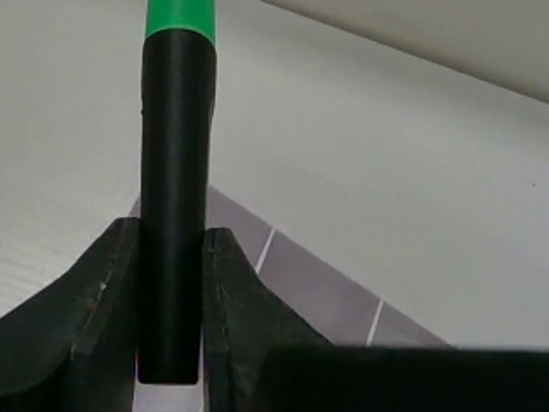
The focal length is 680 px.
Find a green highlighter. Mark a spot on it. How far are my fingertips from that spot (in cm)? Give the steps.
Where the fingertips would meet: pixel (169, 237), depth ≈ 14.9 cm
Green highlighter: pixel (179, 53), depth ≈ 14.1 cm
Ahead = object depth - fingertip depth = 14.1 - 14.9 = -0.8 cm
Right of the fingertips ≈ 0.2 cm
Down from the fingertips ≈ -3.9 cm
Total distance = √(ahead² + right² + down²) = √((-0.8)² + 0.2² + (-3.9)²) = 4.0 cm
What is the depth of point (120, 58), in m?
0.407
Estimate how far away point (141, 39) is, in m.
0.413
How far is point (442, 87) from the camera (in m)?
0.411
